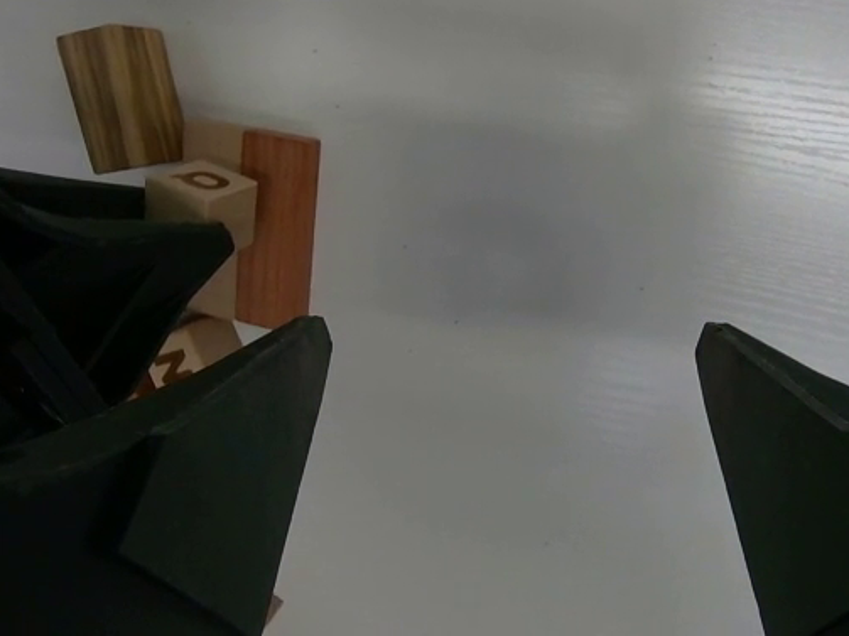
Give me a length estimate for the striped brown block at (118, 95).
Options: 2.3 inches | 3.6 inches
2.3 inches
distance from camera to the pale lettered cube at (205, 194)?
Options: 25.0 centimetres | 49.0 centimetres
25.0 centimetres
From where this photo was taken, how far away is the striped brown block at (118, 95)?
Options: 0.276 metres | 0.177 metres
0.276 metres
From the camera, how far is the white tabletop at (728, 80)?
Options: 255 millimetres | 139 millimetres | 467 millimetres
255 millimetres
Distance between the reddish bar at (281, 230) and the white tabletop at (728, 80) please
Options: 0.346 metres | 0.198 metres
0.198 metres
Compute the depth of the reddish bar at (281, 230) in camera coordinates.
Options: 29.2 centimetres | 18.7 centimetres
29.2 centimetres
